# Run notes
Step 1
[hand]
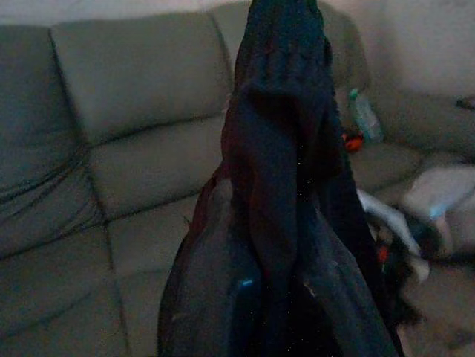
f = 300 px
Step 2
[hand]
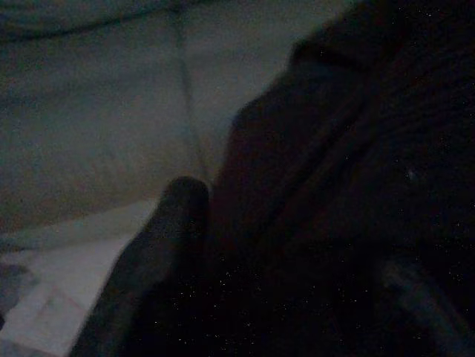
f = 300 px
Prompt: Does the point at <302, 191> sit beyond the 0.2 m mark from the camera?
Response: No

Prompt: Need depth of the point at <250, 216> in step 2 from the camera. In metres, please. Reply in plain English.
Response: In camera coordinates, the point at <250, 216> in step 2 has a depth of 0.071 m.

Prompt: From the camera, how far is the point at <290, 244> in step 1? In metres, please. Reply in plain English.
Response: From the lens, the point at <290, 244> in step 1 is about 0.059 m away.

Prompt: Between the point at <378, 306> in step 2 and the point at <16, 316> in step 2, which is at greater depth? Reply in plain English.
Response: Of the point at <378, 306> in step 2 and the point at <16, 316> in step 2, the one farther from the camera is the point at <16, 316> in step 2.

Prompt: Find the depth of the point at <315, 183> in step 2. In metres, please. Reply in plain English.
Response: The z-distance from the camera to the point at <315, 183> in step 2 is 0.071 m.

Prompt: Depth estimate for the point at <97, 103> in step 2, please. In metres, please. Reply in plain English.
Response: The estimated depth of the point at <97, 103> in step 2 from the camera is 0.523 m.

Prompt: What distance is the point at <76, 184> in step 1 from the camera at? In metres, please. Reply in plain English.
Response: The distance between the lens and the point at <76, 184> in step 1 is 0.854 m.

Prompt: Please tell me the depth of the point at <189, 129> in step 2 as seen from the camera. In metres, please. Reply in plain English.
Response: The depth of the point at <189, 129> in step 2 is 0.495 m.

